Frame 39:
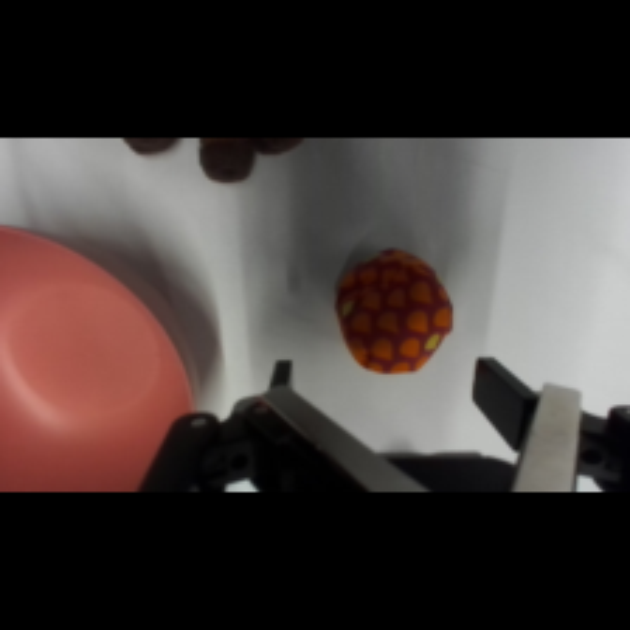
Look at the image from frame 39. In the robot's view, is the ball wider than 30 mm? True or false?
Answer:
True
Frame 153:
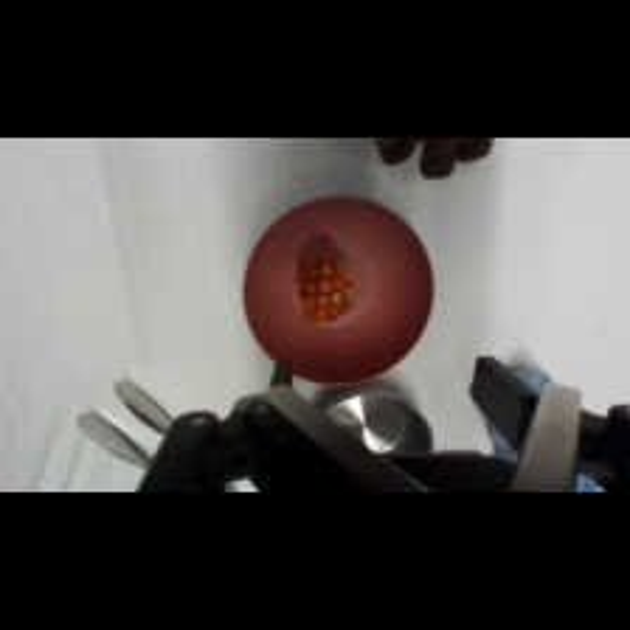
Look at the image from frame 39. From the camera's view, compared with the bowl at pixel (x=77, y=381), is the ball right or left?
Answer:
Right
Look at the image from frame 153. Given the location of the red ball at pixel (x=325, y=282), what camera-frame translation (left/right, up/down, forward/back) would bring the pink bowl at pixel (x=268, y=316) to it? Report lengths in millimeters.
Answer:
Right by 56 mm, up by 35 mm, forward by 15 mm
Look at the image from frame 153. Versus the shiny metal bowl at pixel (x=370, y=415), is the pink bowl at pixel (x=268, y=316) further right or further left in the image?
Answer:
Left
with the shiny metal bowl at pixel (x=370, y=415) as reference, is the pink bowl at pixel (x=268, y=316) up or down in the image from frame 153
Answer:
Up
